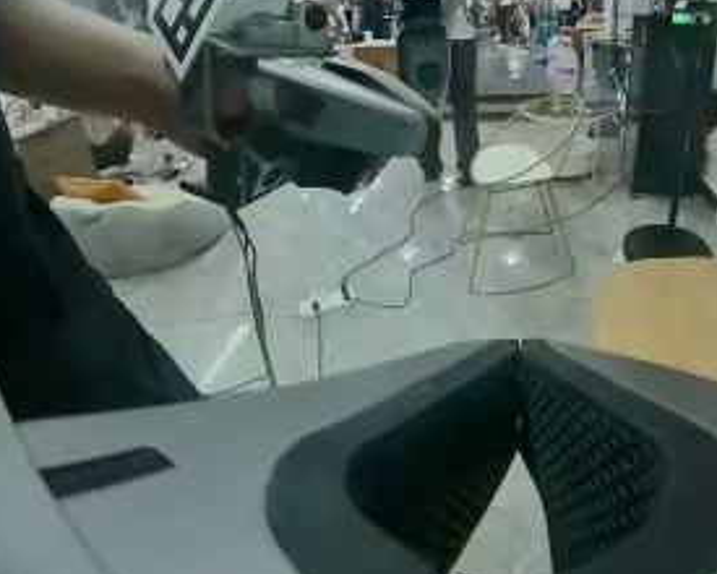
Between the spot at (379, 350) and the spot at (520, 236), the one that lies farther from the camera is the spot at (520, 236).
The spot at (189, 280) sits 210cm from the camera.
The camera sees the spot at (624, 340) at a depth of 69cm.
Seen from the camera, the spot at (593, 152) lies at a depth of 199cm.
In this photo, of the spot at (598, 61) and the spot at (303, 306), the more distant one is the spot at (598, 61).
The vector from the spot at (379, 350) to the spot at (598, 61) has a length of 260cm.
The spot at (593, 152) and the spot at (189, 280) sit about 235cm from each other.
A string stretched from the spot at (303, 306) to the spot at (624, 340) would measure 127cm.
